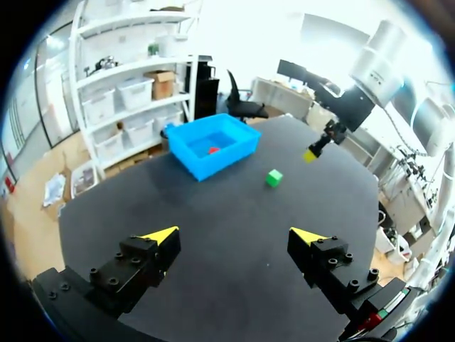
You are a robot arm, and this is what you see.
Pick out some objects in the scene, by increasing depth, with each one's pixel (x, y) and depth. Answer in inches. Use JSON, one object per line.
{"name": "green cube", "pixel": [273, 179], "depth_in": 14.9}
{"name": "blue plastic bin", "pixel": [205, 146], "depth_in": 18.2}
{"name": "white metal shelf", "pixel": [144, 65], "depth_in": 33.0}
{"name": "clear plastic storage box", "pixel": [136, 93], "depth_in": 35.0}
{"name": "cardboard box", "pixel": [163, 85], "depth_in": 41.9}
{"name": "cardboard box", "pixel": [111, 172], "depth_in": 45.2}
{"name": "clear plastic storage box", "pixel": [140, 130], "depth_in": 46.4}
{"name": "white metal shelf", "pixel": [129, 152], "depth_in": 46.9}
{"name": "cardboard box", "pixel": [125, 164], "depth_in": 48.5}
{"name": "white metal shelf", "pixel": [180, 97], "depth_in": 50.1}
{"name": "black office chair", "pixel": [237, 107], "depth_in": 60.1}
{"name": "black computer monitor", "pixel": [293, 70], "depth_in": 93.4}
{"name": "white desk", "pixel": [281, 97], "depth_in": 112.6}

